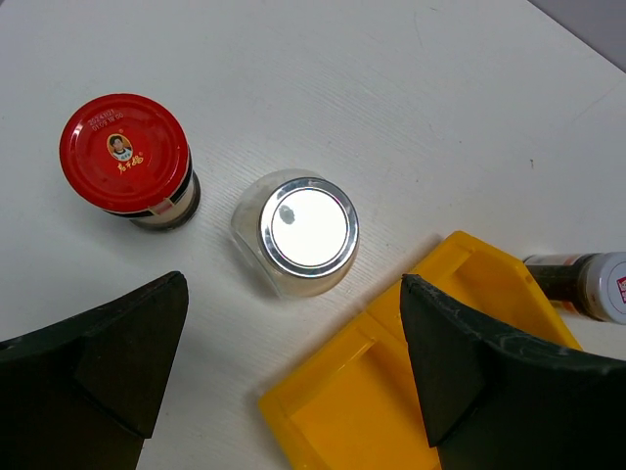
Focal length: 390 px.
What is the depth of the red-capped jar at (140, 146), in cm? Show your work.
Real span ≈ 6.5 cm
Edge pixels: (108, 212), (161, 106)
Apparent span = √((161 − 108)² + (212 − 106)²) = 119 px
Distance from the camera = focal length × real span ÷ apparent span = 390 × 6.5 ÷ 119 = 21.3 cm
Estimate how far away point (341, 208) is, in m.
0.260
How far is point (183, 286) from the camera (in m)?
0.148
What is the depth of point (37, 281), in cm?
31.0
